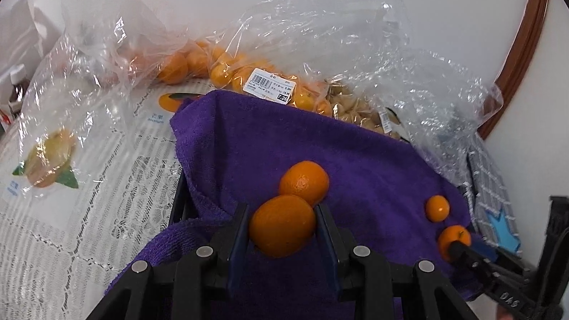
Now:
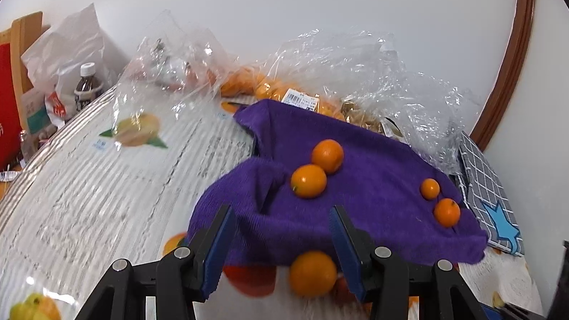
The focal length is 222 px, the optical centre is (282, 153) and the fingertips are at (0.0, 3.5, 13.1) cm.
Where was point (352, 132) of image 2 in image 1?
[340, 132]
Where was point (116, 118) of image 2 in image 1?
[22, 150]
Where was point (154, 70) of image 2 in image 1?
[74, 64]
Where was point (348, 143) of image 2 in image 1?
[335, 145]
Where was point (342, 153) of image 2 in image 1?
[326, 181]
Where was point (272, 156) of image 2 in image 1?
[216, 189]
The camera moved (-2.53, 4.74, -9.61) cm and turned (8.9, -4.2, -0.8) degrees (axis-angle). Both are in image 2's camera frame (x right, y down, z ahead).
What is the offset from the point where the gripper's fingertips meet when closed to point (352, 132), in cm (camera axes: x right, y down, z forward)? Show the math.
Same point in image 1: (340, 132)
Lens distortion: small
Without the rotation = (340, 132) rotated by (-8.9, 4.2, 0.8) degrees = (358, 167)
Parallax in y = 167 - 132 = 35 px
Pixels from centre = 167 - 153 = 14 px
Depth = (focal length × move down - pixels from centre × move ahead) / parallax = (222 × 4.74 - 14 × (-9.61)) / 35 = (1052.28 - (-134.54)) / 35 = 1186.82 / 35 = 33.9 cm
Right of the camera ≈ 11.1 cm
Down from the camera ≈ -3.2 cm
Offset = (right, down, depth) - fingertips = (11.1, -3.2, 33.9) - (0.0, 3.5, 13.1) = (11.1, -6.7, 20.8) cm
Between the fingers? no
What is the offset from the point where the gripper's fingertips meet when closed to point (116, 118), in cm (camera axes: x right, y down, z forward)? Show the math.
Same point in image 1: (22, 150)
Lens distortion: too large to triangulate
Depth ≈ 19.4 cm
Right of the camera ≈ -18.5 cm
Down from the camera ≈ -3.8 cm
Offset = (right, down, depth) - fingertips = (-18.5, -3.8, 19.4) - (0.0, 3.5, 13.1) = (-18.5, -7.3, 6.3) cm
Between the fingers? no
